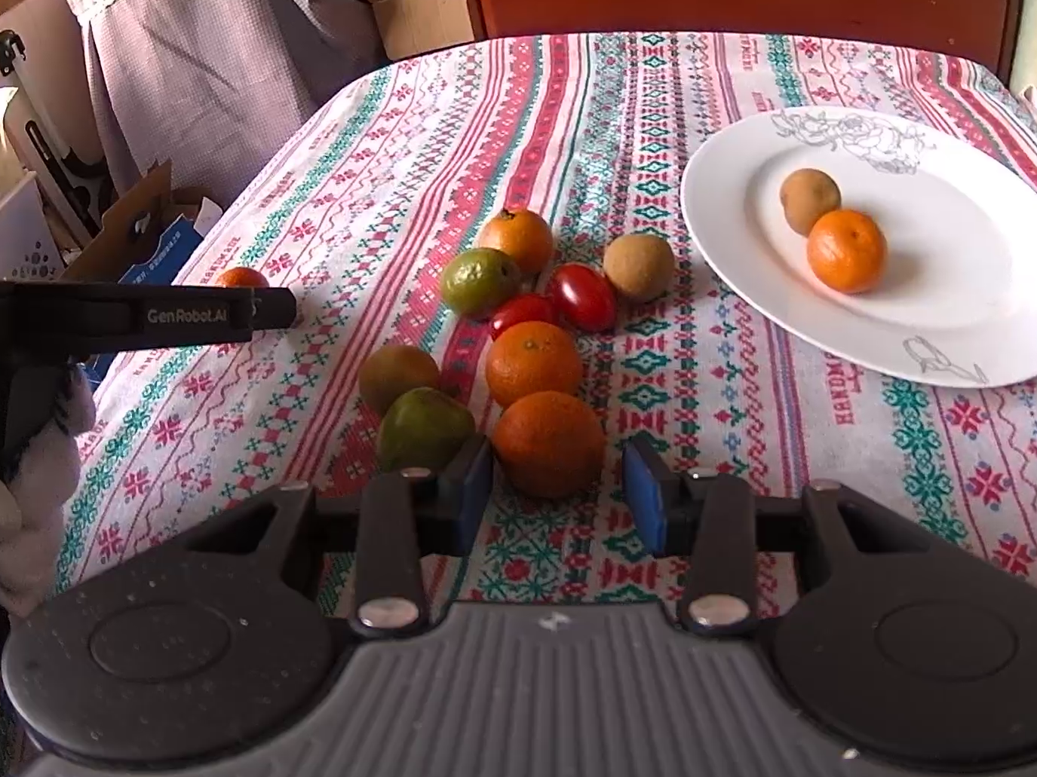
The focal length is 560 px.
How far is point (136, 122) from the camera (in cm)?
49.0
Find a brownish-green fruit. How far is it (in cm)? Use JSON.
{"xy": [399, 368], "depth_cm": 19.3}
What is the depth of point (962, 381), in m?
0.16
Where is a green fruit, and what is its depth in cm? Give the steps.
Position in the image: (478, 280)
Opposite edges: (448, 305), (509, 257)
Size in the image = √((509 − 448)² + (305 − 257)²) = 78 px
True size ≈ 3.2 cm
Distance = focal length × true size ÷ size in the image = 560 × 3.2 ÷ 78 = 23.0 cm
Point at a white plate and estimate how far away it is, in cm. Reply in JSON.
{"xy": [981, 297], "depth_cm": 19.4}
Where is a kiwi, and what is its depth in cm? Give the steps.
Position in the image: (637, 263)
Opposite edges: (620, 236), (661, 294)
Size in the image = √((661 − 620)² + (294 − 236)²) = 71 px
True size ≈ 2.8 cm
Distance = focal length × true size ÷ size in the image = 560 × 2.8 ÷ 71 = 22.1 cm
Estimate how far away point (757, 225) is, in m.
0.24
